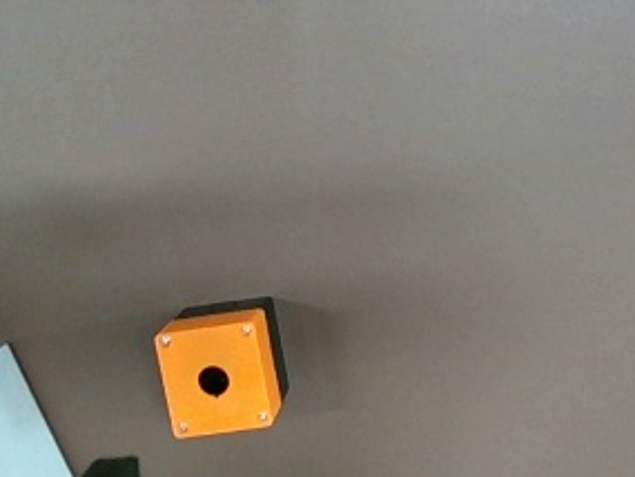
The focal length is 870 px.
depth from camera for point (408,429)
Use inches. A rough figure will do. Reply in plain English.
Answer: Relative to the camera, point (408,429) sits at a depth of 27 inches.
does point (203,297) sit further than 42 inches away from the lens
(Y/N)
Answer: N
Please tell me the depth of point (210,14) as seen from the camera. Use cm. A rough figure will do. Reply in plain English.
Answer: Relative to the camera, point (210,14) sits at a depth of 64 centimeters.
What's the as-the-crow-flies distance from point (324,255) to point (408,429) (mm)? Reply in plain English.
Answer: The segment joining point (324,255) and point (408,429) has a length of 153 millimeters.
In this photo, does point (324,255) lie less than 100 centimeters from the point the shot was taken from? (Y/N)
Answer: Y
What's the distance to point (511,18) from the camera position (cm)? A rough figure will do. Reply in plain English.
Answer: Point (511,18) lies at roughly 60 centimeters from the camera.
